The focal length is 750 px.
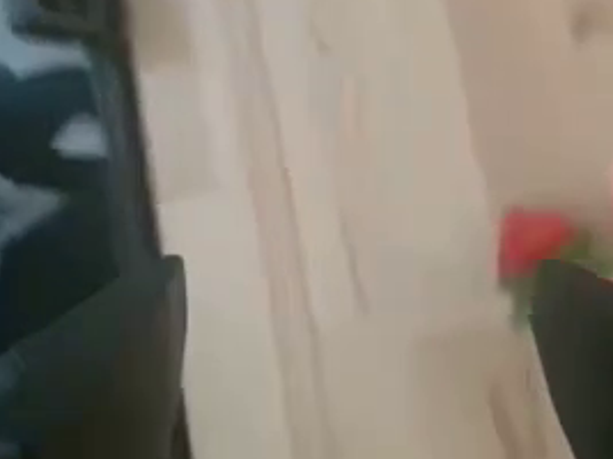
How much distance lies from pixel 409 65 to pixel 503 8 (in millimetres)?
45

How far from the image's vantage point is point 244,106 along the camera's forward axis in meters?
0.36

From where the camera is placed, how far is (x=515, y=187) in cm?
28.6

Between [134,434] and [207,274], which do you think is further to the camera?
[207,274]

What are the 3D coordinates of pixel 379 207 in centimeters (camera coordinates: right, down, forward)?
(3.1, -1.0, 32.1)

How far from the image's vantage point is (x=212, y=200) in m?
0.38

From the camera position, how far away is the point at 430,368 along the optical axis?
30.8 cm

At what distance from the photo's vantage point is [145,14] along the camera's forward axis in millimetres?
407

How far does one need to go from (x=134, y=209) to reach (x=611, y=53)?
0.844 ft

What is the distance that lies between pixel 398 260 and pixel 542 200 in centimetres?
6.6

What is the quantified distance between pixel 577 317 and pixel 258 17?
0.968ft

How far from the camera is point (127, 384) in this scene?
0.248 feet

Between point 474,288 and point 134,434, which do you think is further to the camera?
point 474,288

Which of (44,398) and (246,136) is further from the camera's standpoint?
(246,136)

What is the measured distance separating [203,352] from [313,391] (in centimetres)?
7.0

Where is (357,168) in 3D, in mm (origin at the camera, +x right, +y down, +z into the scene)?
(22, -27, 327)

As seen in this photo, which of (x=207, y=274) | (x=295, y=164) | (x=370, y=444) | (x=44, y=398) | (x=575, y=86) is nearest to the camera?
(x=44, y=398)

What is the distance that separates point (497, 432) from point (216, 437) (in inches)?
5.81

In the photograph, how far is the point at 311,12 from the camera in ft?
1.12

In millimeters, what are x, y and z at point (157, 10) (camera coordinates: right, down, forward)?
(-82, -121, 401)

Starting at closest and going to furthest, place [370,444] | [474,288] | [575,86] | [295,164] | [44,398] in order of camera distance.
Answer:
[44,398] → [575,86] → [474,288] → [370,444] → [295,164]

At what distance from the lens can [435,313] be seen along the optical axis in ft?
1.01

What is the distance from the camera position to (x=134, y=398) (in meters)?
0.08
